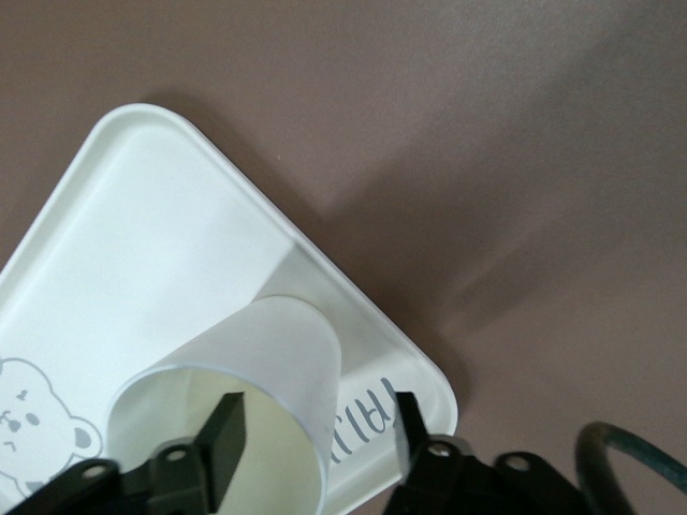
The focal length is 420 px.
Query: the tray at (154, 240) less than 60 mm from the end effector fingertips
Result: No
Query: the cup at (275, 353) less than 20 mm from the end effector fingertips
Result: No
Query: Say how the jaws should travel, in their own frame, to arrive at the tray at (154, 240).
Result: Left by 84 mm / up by 64 mm / forward by 50 mm
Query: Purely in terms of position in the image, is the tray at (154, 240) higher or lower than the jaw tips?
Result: Higher
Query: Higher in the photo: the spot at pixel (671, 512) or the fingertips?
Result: The fingertips
